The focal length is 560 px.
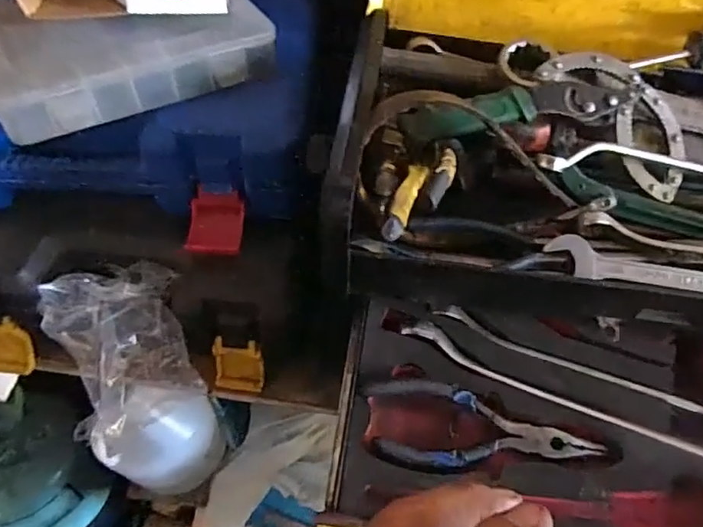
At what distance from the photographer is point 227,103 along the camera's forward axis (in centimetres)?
44.8

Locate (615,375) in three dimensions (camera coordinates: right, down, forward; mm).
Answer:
(184, 78, 377)

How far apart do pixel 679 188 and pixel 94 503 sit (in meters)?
1.233

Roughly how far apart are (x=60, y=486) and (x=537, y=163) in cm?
109.5

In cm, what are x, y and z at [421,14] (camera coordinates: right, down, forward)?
(6.2, -22.1, 49.0)

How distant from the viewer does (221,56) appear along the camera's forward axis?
424 millimetres

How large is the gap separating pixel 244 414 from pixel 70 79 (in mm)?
632

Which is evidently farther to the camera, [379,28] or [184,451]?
[184,451]

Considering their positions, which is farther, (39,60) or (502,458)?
(39,60)

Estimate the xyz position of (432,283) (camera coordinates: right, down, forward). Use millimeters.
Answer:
(59, 15, 400)

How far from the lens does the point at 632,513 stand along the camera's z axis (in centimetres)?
33.4

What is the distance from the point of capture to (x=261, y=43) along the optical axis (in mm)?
439

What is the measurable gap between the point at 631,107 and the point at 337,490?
0.333 meters

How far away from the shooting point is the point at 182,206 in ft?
1.461

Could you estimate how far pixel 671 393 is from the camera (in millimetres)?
369

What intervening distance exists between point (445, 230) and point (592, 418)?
162 millimetres

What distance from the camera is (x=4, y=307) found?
468 mm

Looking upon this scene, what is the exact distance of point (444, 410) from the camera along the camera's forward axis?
1.217 ft

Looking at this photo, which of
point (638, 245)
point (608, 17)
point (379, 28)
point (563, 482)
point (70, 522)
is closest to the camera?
point (563, 482)

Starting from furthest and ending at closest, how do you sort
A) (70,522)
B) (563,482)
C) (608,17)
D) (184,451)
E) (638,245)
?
(70,522)
(184,451)
(608,17)
(638,245)
(563,482)

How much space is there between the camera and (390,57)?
438 mm

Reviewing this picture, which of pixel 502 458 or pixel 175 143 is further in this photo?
pixel 175 143

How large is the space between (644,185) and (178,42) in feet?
1.175
